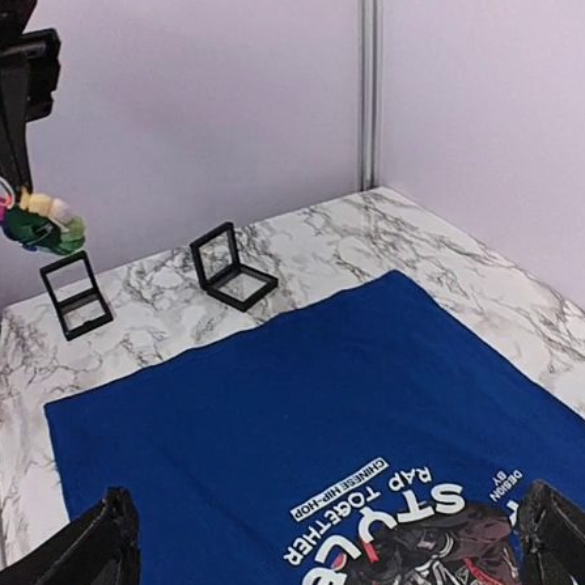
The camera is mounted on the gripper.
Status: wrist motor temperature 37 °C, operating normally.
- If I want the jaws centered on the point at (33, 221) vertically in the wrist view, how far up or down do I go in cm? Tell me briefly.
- 2.7 centimeters up in the tool frame.
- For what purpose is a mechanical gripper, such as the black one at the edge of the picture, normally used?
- Grasping and holding objects
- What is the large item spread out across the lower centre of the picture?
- It is a blue piece of fabric with printed lettering and graphics.
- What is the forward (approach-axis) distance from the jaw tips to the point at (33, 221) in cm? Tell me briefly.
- Around 16.4 centimeters to go.
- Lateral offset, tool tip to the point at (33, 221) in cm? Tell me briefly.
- 17.5 centimeters left, more or less.
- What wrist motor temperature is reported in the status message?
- 37 °C
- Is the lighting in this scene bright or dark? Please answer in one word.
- Bright
